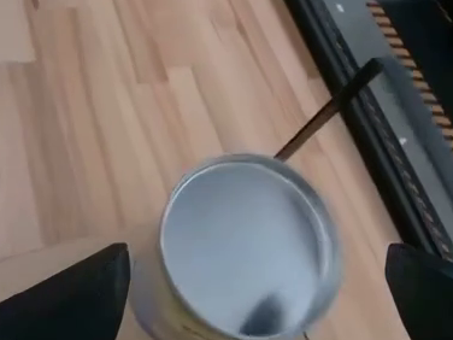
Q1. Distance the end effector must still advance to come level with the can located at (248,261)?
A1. That'd be 2.1 cm.

